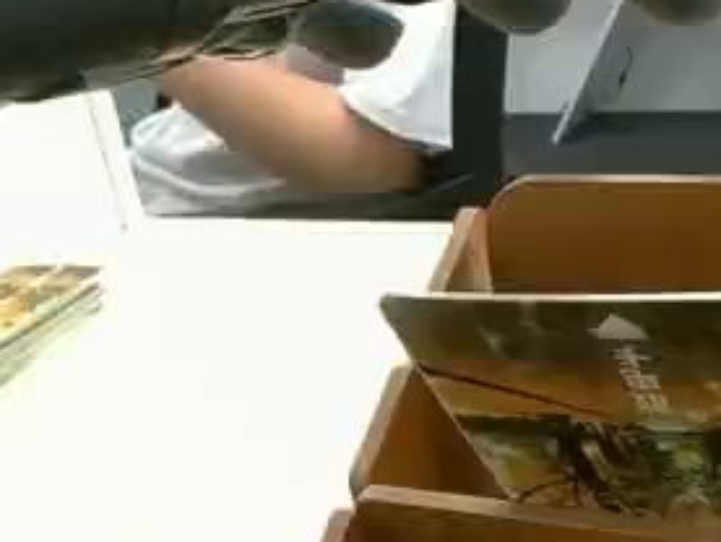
> Give me the range from the camera to the card at (678, 410). (Unit: m) A rough figure will do.
0.12 meters
> Along the viewing direction, how far away is the spot at (32, 290) (m)? A rough figure will do.
0.53 meters
> Depth-wise, the spot at (160, 334) or the spot at (225, 527): which comes first?
The spot at (225, 527)
> What's the depth of the spot at (711, 397) in this frame (m)? A rough figure will do.
0.11 meters
> Where along the depth axis is the spot at (48, 472), counting from the camera (m)? A rough figure will do.
0.42 meters
